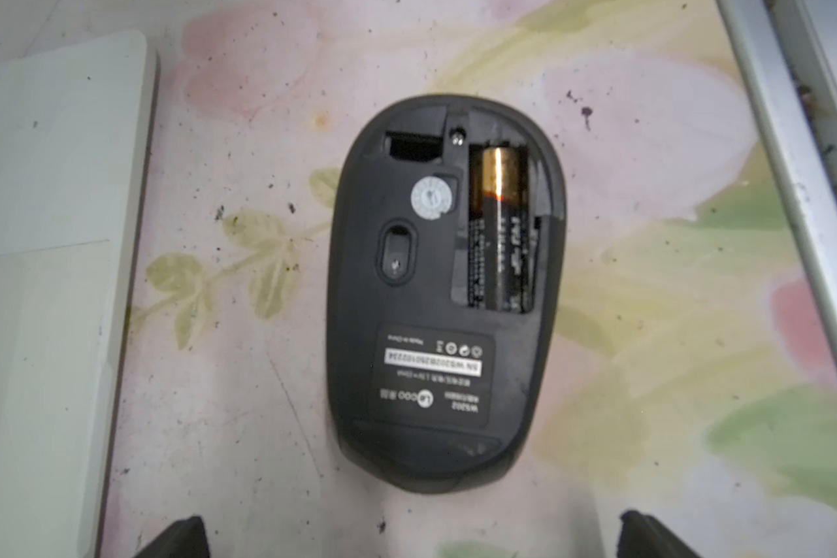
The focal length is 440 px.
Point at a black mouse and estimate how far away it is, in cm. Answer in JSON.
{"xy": [449, 202], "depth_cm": 10.9}
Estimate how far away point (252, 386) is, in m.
0.143
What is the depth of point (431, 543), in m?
0.121
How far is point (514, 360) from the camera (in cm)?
10.4
